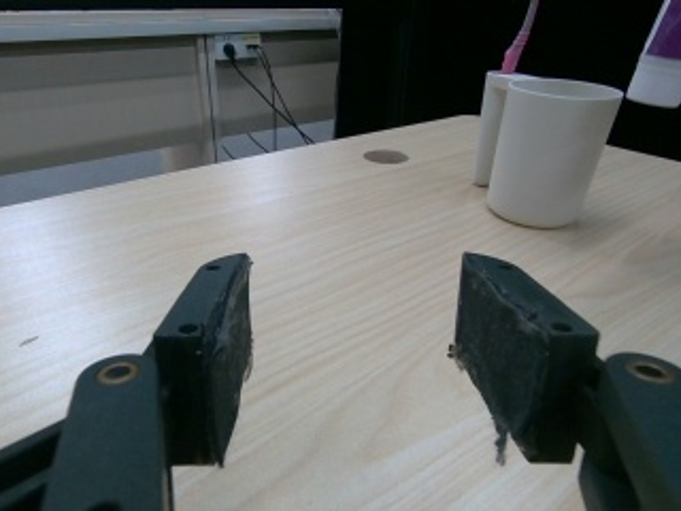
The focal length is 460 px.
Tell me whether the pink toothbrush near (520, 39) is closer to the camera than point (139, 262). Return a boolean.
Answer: false
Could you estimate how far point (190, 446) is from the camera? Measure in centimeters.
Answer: about 7.3 centimetres
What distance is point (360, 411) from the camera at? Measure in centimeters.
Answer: about 19.8 centimetres
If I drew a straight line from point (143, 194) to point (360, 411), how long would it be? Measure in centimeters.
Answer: about 29.2 centimetres
